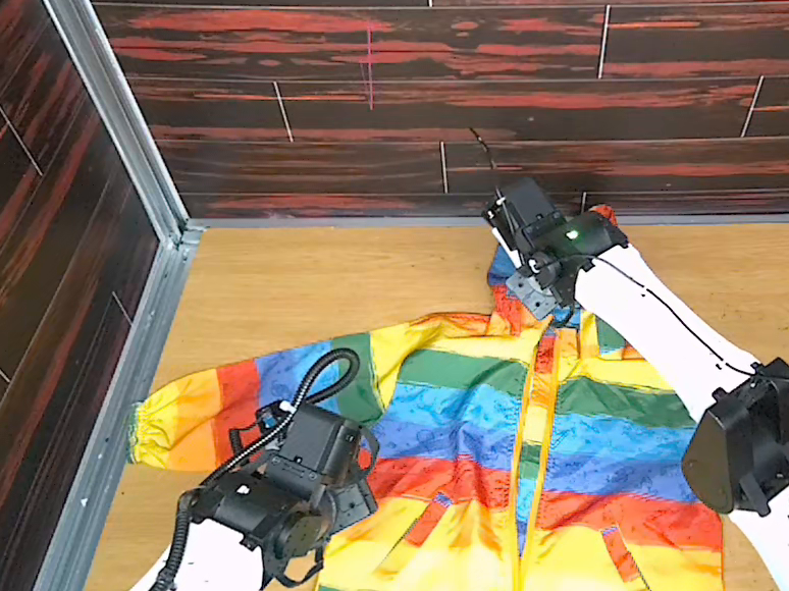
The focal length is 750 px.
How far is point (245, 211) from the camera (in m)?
1.249
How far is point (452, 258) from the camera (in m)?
1.179
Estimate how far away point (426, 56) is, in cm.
101.4
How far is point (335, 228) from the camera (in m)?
1.226
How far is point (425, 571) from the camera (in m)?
0.872
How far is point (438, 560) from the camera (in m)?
0.875
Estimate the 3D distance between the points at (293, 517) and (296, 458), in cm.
6.7
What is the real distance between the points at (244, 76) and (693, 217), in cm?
72.8
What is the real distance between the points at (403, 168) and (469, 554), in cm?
58.4
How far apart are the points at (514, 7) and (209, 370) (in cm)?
64.0
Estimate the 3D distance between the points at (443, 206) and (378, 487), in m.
0.495
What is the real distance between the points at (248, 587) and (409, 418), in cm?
44.7
